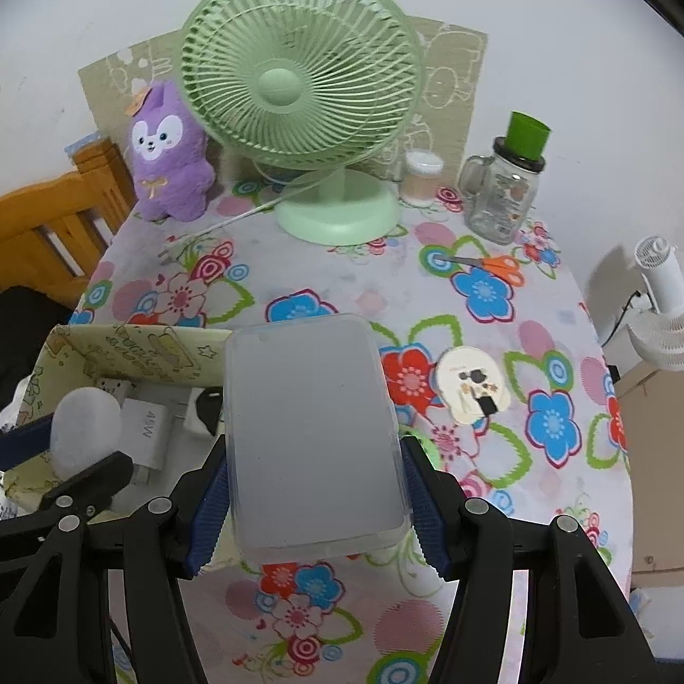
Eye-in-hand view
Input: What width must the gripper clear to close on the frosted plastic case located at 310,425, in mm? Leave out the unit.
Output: 56
